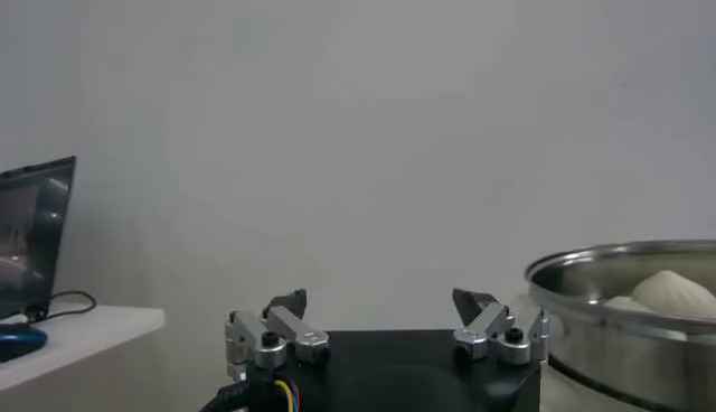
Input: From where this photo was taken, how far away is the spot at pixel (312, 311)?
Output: 74.0 cm
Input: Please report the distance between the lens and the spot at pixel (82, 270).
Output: 83.5 cm
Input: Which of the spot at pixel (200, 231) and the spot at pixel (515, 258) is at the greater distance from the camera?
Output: The spot at pixel (200, 231)
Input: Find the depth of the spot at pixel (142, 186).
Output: 79.0 cm
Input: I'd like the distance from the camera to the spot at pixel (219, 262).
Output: 77.0 cm
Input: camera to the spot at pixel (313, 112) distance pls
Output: 70.6 cm
